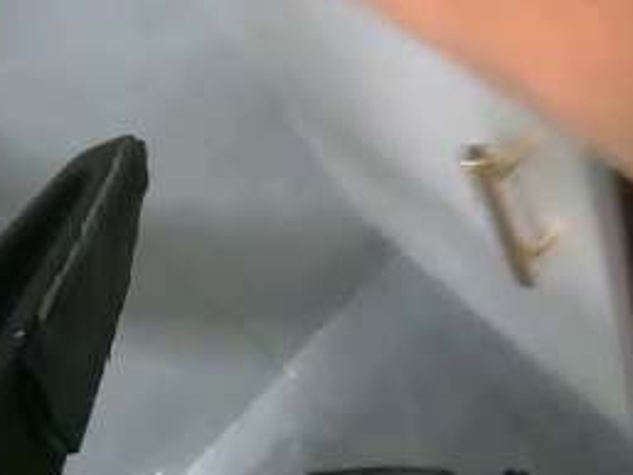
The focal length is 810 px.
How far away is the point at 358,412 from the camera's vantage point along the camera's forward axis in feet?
3.64

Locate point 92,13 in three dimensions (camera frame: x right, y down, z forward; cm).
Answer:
(-19.9, -20.0, 71.9)

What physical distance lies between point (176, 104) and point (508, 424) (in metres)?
0.56

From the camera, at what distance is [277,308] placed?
44.11 inches

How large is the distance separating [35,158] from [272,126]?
0.27 metres

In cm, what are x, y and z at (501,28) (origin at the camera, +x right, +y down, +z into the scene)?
(7.5, -8.6, 31.6)

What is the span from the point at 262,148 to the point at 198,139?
0.09m

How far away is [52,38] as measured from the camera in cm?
71.4

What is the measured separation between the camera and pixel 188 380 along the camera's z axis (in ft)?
3.69

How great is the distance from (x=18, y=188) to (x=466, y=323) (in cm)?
58.2

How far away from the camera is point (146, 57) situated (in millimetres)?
779

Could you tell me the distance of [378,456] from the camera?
3.508 feet

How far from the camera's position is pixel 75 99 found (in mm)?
766

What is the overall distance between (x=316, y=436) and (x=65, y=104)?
0.59 metres

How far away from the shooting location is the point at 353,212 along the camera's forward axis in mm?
1097

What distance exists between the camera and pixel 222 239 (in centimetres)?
100.2

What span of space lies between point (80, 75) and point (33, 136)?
0.07 metres

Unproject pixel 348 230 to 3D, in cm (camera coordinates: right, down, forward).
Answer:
(4.5, -1.1, 112.2)
